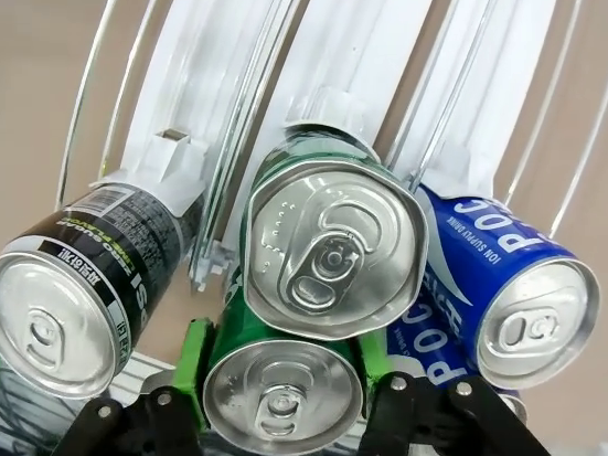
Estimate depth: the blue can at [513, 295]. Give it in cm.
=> 11.0cm
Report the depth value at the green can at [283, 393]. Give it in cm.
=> 11.0cm
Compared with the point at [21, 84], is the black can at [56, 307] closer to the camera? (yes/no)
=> yes
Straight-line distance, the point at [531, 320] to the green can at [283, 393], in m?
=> 0.080m
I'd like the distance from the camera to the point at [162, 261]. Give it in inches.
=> 5.8in
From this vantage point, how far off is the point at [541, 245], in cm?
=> 11.5cm
